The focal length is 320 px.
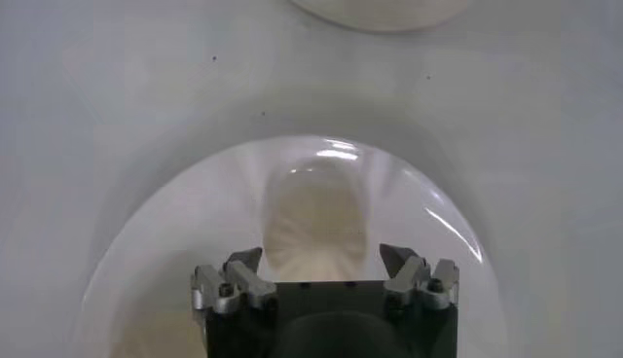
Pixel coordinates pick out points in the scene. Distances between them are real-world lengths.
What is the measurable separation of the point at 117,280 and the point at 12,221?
0.310ft

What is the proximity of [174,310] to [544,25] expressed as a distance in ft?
1.407

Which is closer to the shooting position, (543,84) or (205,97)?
(205,97)

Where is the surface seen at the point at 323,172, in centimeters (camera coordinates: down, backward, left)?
(-1.0, -25.2, -0.8)

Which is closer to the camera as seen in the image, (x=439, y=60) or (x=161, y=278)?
(x=161, y=278)

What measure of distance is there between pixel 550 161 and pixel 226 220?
0.307 m

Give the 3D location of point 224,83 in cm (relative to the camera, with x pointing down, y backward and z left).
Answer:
(-8.4, -26.5, 7.4)

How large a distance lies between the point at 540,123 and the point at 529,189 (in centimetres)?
6.7

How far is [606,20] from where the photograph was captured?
0.330 m

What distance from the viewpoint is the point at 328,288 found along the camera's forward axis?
0.541 ft

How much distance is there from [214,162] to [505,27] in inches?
12.05

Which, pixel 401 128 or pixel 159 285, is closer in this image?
pixel 159 285

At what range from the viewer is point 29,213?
9.22 inches

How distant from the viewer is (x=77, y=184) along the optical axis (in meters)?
0.241

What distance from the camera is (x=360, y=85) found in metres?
0.284

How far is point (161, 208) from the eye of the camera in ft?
0.747

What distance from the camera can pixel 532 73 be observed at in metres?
0.313

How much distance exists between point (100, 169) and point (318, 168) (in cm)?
16.8

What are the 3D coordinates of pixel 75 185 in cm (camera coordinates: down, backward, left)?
(0.0, -24.1, 18.1)

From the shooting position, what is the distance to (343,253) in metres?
0.261

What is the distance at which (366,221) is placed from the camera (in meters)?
0.262
